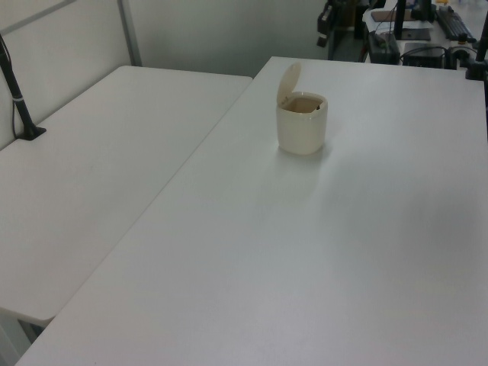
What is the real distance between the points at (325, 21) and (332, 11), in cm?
2.8
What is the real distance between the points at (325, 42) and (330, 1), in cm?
11.5
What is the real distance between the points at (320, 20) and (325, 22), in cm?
1.3
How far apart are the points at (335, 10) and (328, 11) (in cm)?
2.2
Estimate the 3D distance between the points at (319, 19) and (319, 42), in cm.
8.8
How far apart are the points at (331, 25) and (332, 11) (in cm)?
4.7
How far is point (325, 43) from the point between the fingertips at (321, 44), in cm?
1.5
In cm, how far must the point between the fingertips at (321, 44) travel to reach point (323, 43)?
1.7
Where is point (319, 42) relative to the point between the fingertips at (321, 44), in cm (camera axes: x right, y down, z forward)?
-0.6, -0.1, -1.7
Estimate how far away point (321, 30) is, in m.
1.08
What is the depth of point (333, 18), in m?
1.07
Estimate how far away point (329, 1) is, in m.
1.03
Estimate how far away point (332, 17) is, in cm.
106.2
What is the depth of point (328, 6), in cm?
103.8
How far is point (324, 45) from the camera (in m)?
1.13
